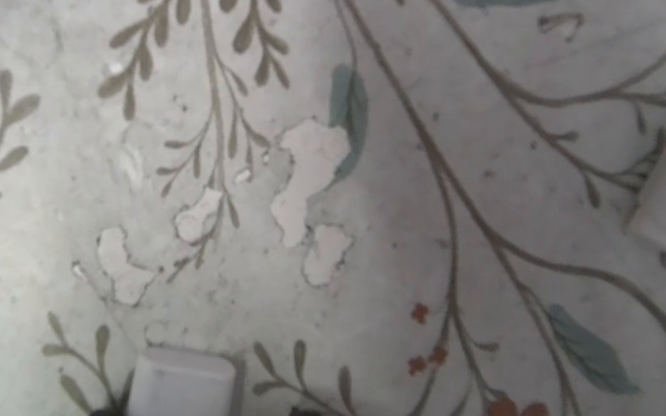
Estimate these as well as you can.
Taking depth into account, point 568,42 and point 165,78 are 3.1 inches apart.
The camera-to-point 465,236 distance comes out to 4.3 inches.
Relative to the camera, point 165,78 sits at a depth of 3.3 inches.
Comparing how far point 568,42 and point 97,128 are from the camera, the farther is point 568,42.
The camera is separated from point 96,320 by 3.5 inches.
